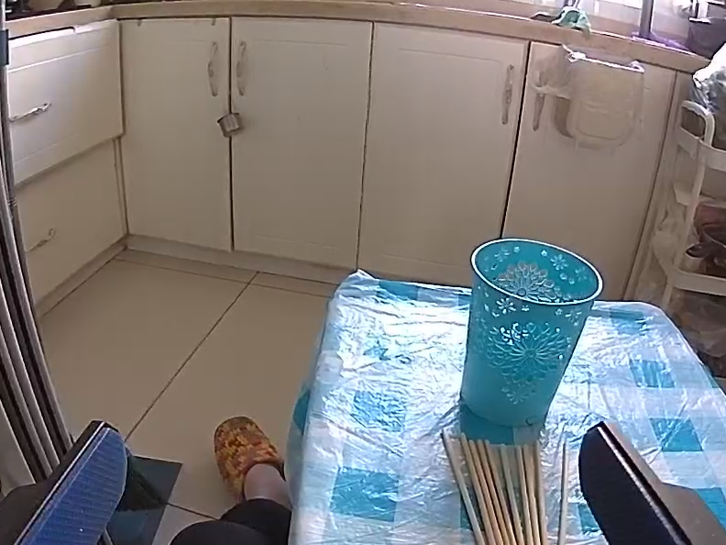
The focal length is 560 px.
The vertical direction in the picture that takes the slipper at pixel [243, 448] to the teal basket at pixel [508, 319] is up.
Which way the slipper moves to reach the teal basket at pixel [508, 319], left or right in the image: right.
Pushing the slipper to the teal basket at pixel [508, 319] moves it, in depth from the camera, closer
